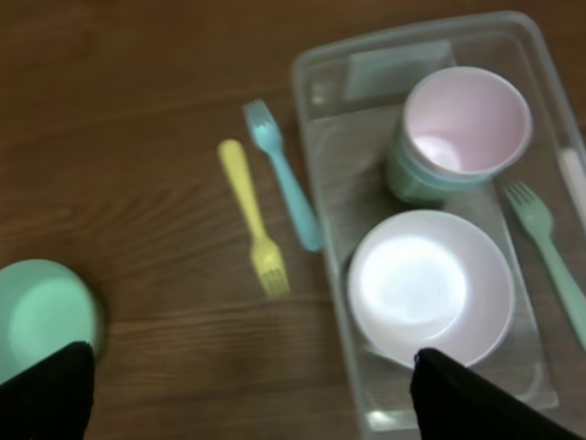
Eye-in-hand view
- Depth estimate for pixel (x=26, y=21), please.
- 442 mm.
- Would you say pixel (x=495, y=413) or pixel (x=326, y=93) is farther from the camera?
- Pixel (x=326, y=93).
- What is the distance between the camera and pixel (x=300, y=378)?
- 350 mm.
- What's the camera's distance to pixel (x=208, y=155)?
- 398 mm.
